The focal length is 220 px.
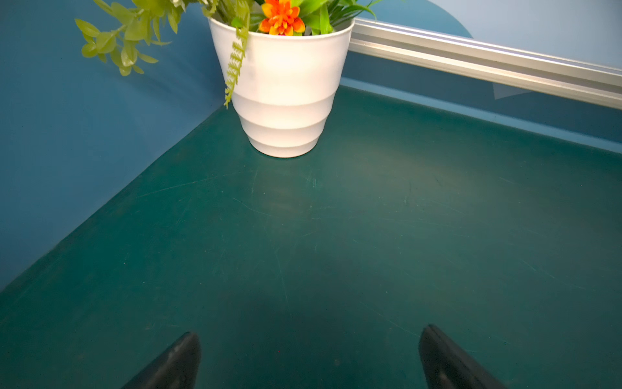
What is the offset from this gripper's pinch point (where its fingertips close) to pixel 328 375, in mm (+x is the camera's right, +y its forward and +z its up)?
(13, 40, -48)

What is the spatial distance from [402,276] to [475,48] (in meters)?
0.265

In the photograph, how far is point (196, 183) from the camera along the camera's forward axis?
0.721 ft

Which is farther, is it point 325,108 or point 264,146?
point 264,146

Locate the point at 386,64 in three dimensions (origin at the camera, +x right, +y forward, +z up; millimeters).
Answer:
(122, 336, 206)

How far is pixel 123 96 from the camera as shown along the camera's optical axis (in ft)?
0.695

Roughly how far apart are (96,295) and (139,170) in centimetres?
13.1

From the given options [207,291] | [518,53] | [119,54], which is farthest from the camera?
[518,53]

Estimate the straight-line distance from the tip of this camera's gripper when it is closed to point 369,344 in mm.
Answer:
76

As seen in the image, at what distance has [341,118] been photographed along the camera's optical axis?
1.002 feet

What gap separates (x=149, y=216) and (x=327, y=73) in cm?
19.2

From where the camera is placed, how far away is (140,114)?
23.0 cm

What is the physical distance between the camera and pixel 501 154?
284 millimetres

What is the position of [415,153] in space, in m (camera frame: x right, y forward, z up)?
(0.135, 0.272, 0.062)

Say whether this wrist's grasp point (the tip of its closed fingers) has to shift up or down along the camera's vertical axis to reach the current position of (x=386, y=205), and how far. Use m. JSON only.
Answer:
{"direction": "up", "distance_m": 0.052}

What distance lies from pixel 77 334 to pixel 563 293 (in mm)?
364

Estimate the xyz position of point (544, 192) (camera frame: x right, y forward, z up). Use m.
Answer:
(0.272, 0.249, 0.015)

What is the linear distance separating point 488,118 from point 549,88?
7.8 centimetres

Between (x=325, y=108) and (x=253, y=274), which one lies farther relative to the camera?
(x=325, y=108)

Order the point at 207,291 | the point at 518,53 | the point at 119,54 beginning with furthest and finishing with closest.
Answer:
the point at 518,53, the point at 119,54, the point at 207,291

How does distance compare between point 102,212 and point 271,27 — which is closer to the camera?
point 271,27

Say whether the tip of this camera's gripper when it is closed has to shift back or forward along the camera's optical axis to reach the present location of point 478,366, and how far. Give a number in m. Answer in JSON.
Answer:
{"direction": "back", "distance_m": 0.028}

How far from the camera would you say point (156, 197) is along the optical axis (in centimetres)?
20.6

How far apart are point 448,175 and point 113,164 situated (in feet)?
1.184

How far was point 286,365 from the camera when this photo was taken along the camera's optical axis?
13.8cm

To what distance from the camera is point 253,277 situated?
16.9 centimetres

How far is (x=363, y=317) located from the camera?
15.7cm
